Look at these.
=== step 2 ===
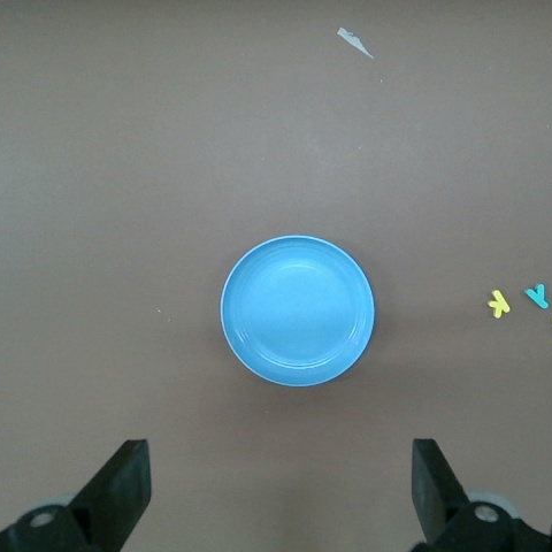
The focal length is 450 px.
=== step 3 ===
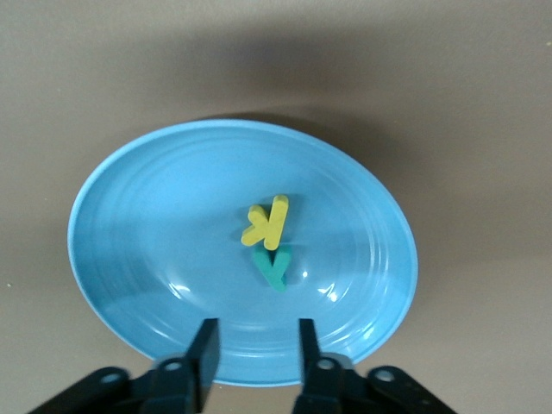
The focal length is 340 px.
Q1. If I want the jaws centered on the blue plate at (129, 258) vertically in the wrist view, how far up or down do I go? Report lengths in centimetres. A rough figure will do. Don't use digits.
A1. Up by three centimetres.

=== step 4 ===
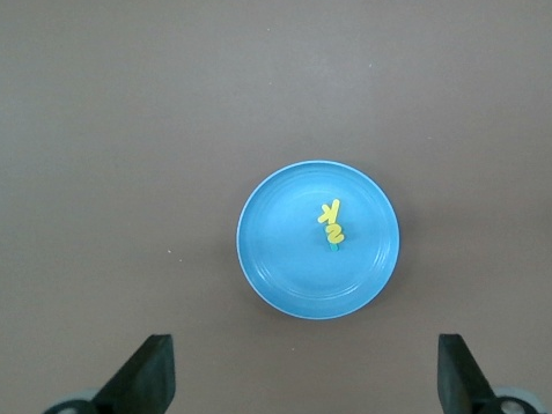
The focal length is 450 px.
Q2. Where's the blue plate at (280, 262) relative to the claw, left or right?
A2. Left.

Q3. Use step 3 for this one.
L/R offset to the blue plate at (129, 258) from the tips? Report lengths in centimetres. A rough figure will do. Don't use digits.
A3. Left by eight centimetres.

